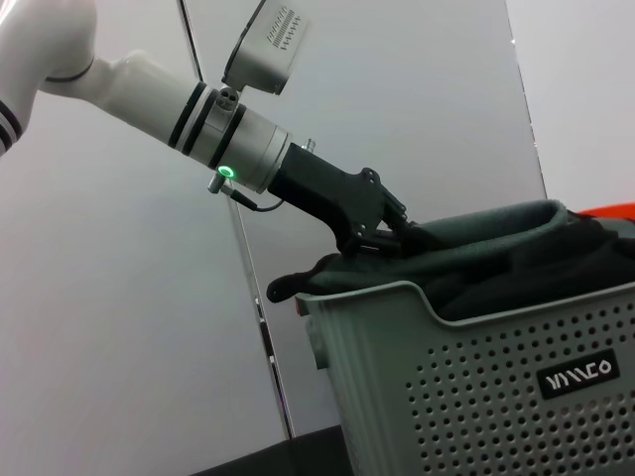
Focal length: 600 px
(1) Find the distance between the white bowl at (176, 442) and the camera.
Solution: There isn't a white bowl in this view.
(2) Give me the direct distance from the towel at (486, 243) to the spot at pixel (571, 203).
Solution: My estimate is 12.8 inches.
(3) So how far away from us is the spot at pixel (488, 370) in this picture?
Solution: The spot at pixel (488, 370) sits about 16.5 inches away.
